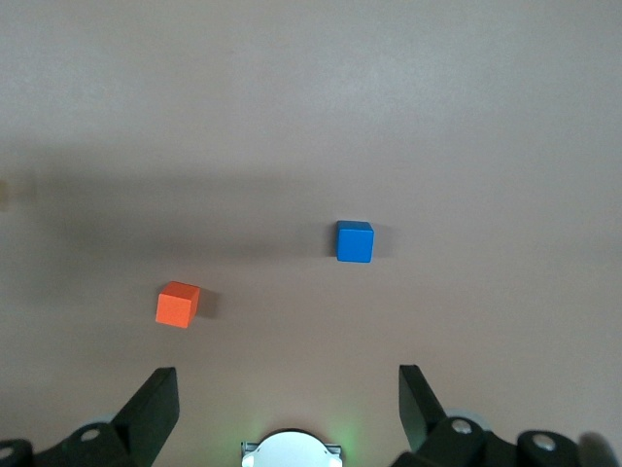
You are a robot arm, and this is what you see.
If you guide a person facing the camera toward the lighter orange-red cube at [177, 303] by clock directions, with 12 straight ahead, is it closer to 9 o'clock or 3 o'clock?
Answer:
3 o'clock
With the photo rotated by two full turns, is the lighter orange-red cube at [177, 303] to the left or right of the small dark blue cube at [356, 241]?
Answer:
left
